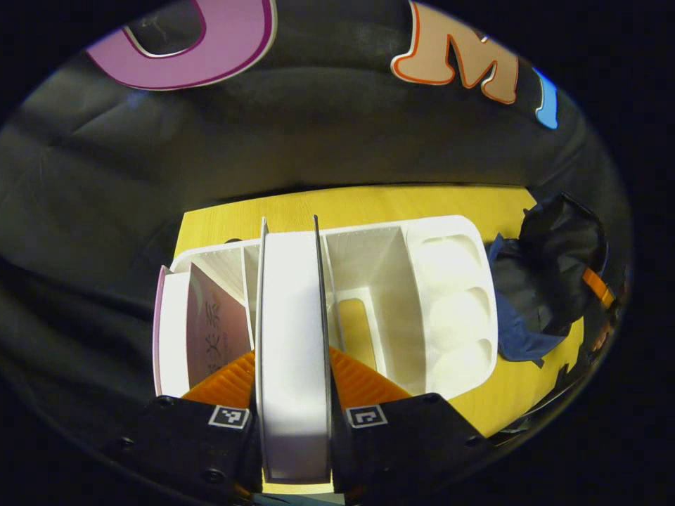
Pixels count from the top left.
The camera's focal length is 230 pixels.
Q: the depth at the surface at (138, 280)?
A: The surface at (138, 280) sits about 37.6 centimetres away.
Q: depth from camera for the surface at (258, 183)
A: The camera is 38.8 centimetres from the surface at (258, 183).
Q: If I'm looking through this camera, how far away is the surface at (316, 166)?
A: The camera is 38.3 centimetres from the surface at (316, 166).
